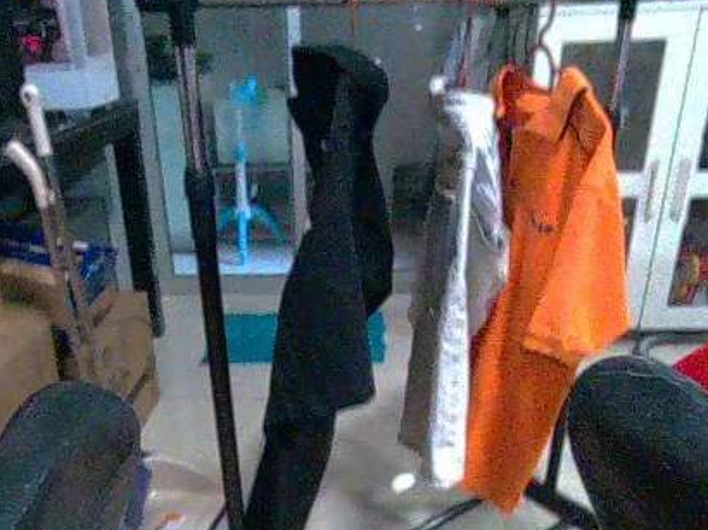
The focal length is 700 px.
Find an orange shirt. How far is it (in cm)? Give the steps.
Pixel: (549, 277)
Edge pixels: (504, 286), (629, 298)
Apparent span = √((629 - 504)² + (298 - 286)²) = 126 px
True span ≈ 15.7 cm
Depth = focal length · true span / apparent span = 700 · 15.7 / 126 = 87.2 cm
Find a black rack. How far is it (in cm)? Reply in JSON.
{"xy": [208, 294], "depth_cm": 75.0}
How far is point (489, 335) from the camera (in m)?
0.954
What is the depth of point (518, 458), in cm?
102.5
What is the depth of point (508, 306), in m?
0.934
